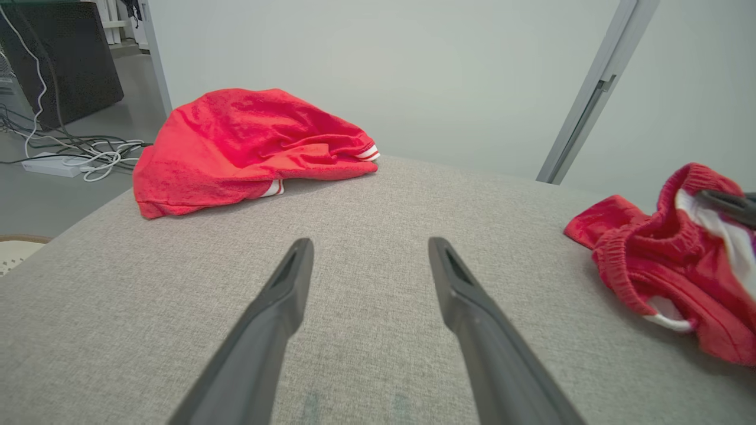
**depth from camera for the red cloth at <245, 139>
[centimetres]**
Depth: 32.2 centimetres.

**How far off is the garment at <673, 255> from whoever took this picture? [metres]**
Around 0.204 metres.

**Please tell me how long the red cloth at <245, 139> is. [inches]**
My estimate is 8.8 inches.

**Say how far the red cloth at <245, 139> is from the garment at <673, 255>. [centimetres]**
Looks like 40.1 centimetres.

